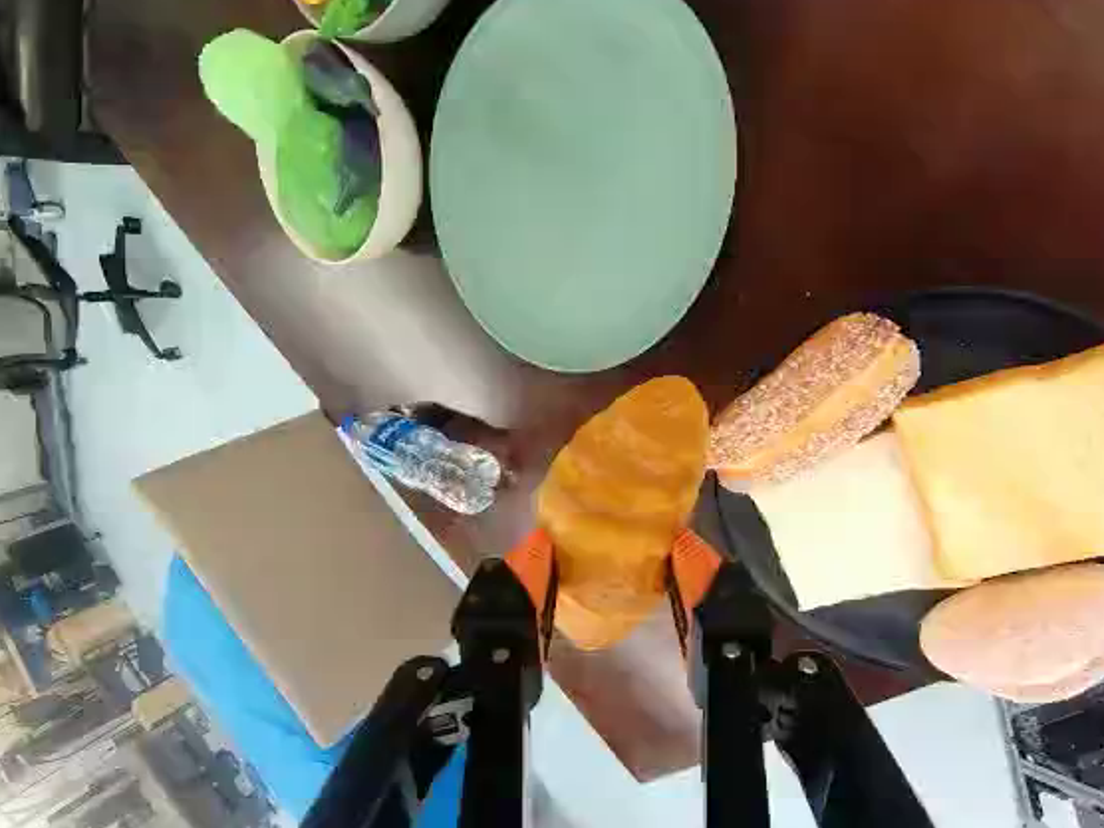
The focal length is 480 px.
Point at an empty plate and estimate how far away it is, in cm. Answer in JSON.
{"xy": [582, 167], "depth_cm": 34.2}
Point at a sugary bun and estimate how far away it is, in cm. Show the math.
Pixel: (823, 394)
Edge pixels: (778, 365), (847, 449)
Apparent size = √((847 - 778)² + (449 - 365)²) = 109 px
Real size ≈ 6.1 cm
Distance = focal length × real size / apparent size = 480 × 6.1 / 109 = 26.9 cm
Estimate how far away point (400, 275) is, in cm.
45.6
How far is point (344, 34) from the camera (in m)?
0.325
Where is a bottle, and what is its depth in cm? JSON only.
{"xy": [423, 461], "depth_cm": 45.5}
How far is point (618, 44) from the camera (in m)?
0.304
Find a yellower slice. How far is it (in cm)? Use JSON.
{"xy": [1041, 461], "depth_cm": 24.7}
